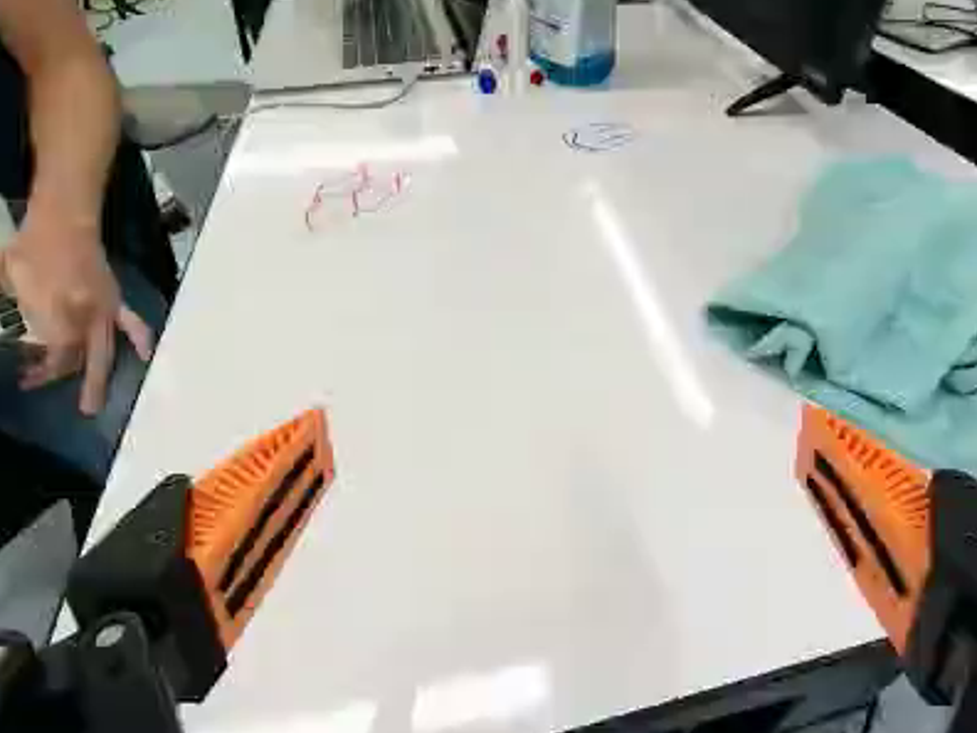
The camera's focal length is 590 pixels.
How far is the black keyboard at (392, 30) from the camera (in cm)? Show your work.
Actual size ≈ 10.6 cm
Edges: (344, 30), (432, 30)
Size in pixels = 432 − 344 = 88 px
Distance from the camera = focal length × actual size / size in pixels = 590 × 10.6 / 88 = 71.1 cm
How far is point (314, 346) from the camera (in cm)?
32.4
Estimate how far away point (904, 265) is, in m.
0.33
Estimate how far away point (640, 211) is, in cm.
42.8
